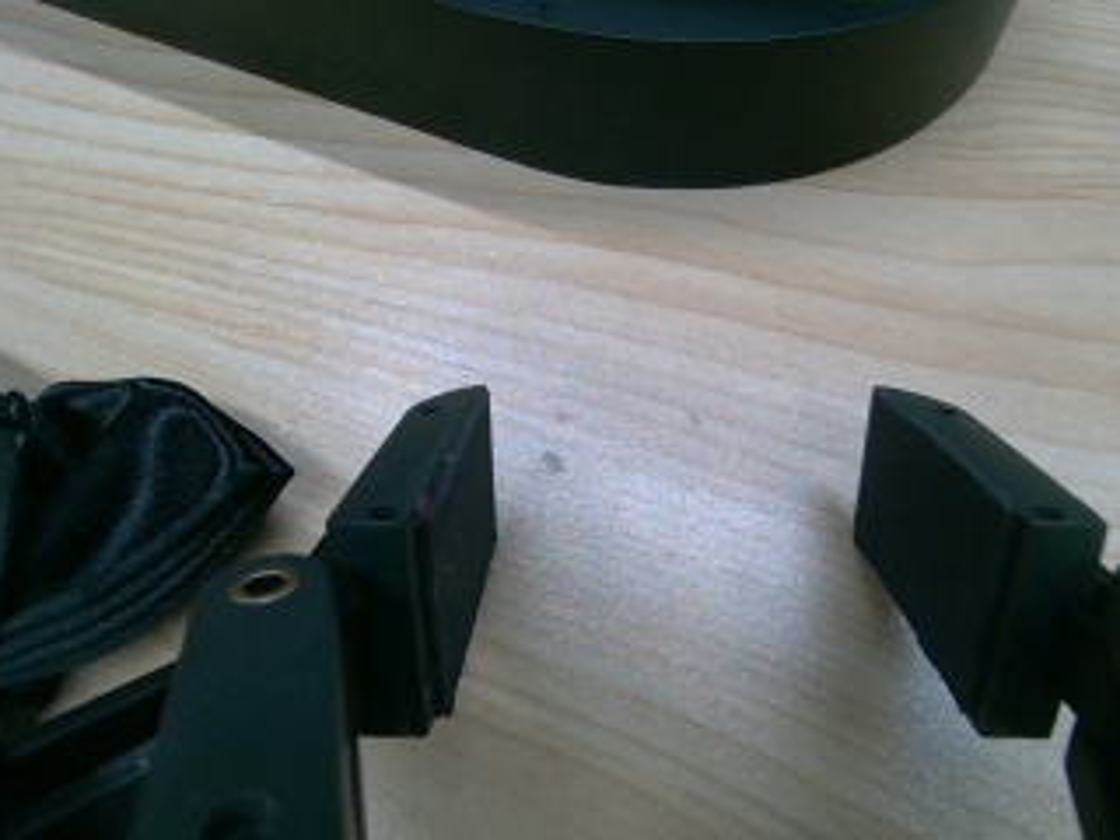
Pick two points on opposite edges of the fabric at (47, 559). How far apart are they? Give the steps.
Actual size ≈ 4.3 cm
Edge pixels: (19, 693), (85, 382)
Size in the image = √((85 - 19)² + (693 - 382)²) = 318 px
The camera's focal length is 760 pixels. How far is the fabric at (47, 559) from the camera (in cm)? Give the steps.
Depth = focal length × actual size / size in the image = 760 × 4.3 / 318 = 10.3 cm
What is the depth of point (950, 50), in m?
0.132
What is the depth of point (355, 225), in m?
0.139
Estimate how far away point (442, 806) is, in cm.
9.3
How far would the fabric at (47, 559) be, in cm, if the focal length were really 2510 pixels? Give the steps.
Depth = focal length × actual size / size in the image = 2510 × 4.3 / 318 = 33.9 cm
